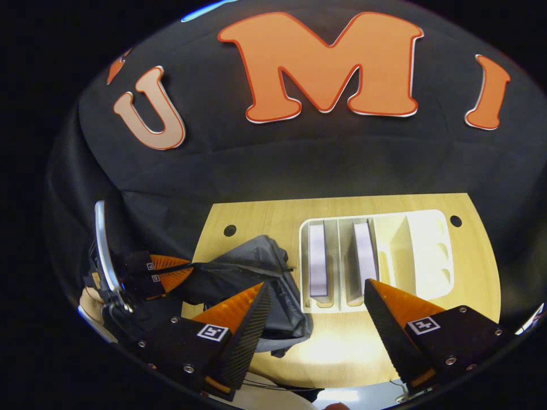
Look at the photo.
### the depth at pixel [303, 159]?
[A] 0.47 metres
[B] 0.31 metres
[A]

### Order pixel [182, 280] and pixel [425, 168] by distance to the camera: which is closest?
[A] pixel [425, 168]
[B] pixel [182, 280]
[B]

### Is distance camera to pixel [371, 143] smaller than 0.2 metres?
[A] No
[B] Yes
[A]

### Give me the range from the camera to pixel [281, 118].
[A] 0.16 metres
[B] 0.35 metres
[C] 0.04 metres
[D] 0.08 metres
[B]

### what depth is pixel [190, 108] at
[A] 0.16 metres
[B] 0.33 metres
[B]

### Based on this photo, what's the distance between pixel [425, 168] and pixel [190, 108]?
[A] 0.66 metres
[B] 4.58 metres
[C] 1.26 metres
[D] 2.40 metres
[A]

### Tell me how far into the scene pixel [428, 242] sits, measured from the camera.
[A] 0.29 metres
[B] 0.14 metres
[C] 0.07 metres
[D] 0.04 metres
[A]

